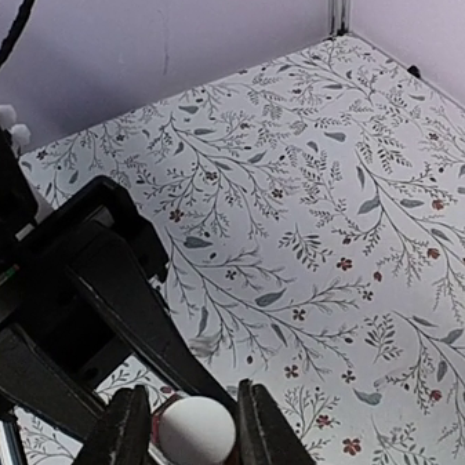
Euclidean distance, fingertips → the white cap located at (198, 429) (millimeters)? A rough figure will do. 12 mm
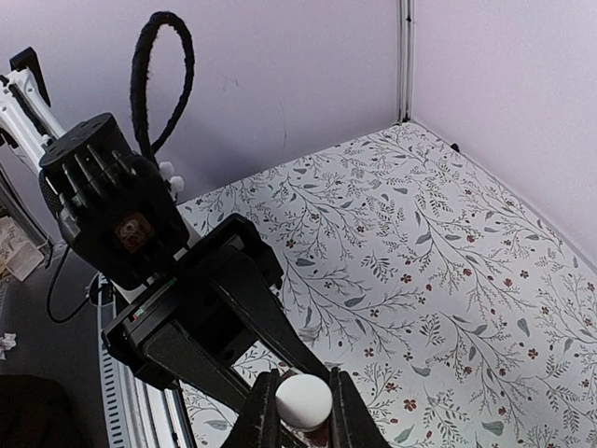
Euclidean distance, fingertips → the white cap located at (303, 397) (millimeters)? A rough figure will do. 17 mm
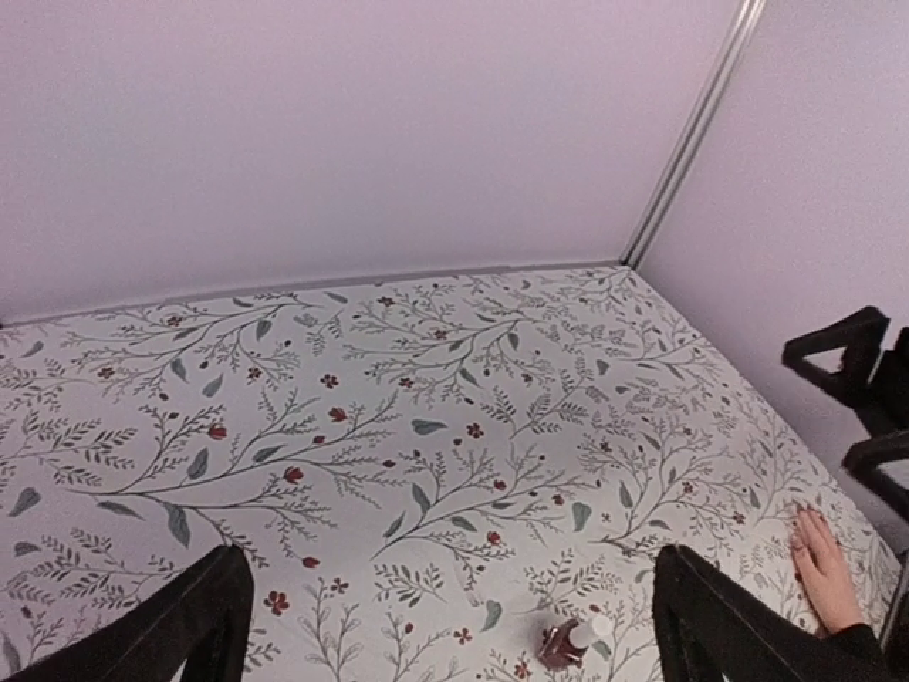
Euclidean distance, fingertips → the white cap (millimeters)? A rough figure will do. 279 mm
